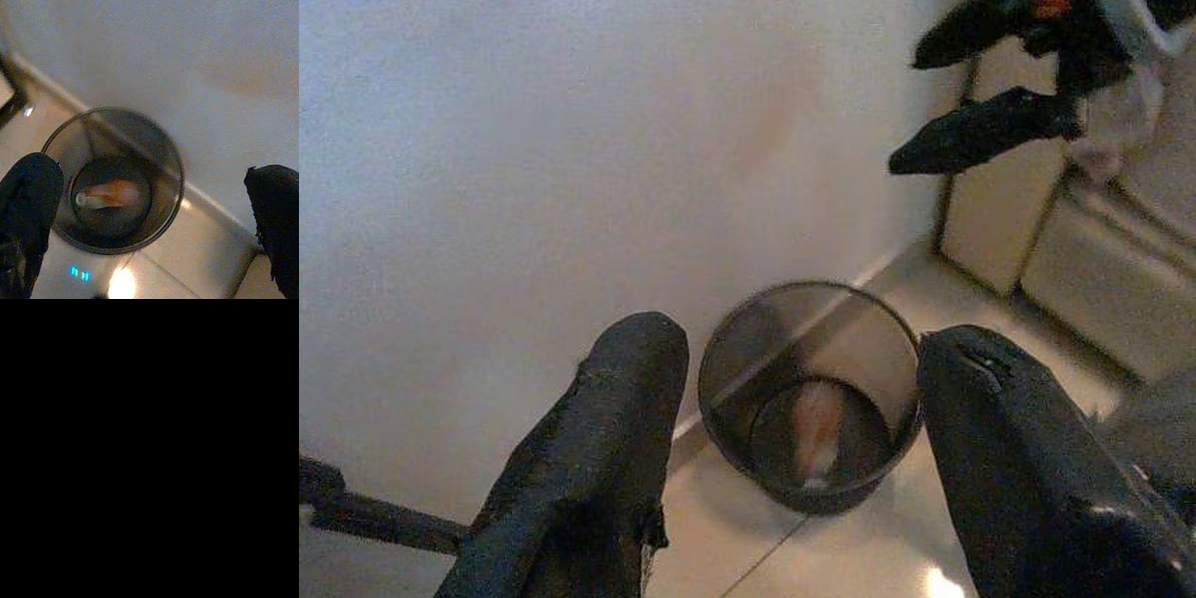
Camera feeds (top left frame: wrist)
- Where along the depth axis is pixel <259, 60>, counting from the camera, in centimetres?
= 24.9
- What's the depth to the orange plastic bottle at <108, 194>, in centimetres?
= 66.6
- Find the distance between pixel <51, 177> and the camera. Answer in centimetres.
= 8.8
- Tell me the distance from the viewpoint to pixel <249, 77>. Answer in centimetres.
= 26.9
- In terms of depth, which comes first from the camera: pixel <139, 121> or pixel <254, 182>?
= pixel <254, 182>
